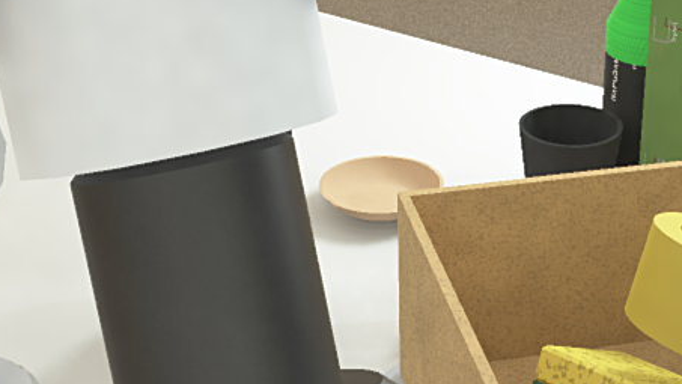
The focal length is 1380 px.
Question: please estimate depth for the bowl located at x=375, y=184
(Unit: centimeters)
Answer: Around 102.2 cm

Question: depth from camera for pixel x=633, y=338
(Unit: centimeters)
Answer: Around 83.0 cm

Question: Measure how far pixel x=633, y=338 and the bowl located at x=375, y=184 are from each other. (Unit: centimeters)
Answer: Around 26.1 cm

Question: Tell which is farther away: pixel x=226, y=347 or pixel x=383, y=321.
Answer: Pixel x=383, y=321

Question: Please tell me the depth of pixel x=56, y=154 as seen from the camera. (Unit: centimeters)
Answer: Around 24.4 cm

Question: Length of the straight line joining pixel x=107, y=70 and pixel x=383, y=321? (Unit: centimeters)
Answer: Around 64.2 cm

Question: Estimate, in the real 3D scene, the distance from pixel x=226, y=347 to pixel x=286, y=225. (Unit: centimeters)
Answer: Around 2.5 cm

